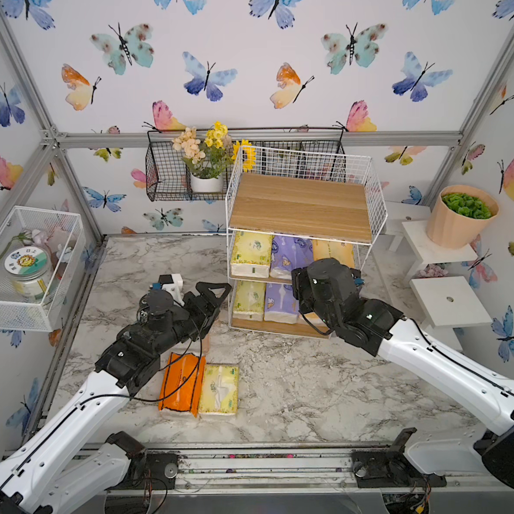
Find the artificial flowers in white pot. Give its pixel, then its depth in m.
(207, 166), 0.939 m
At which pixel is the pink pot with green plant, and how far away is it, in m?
(459, 215), 0.788 m
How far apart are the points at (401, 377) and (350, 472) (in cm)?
28.8
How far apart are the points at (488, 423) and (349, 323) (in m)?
0.215
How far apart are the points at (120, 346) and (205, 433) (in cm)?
38.7
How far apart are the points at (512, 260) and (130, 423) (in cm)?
101.8
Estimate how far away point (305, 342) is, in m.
0.964
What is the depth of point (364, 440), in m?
0.800
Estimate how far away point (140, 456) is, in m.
0.668
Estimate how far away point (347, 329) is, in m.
0.535
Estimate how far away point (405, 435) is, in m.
0.667
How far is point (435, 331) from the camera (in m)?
0.956
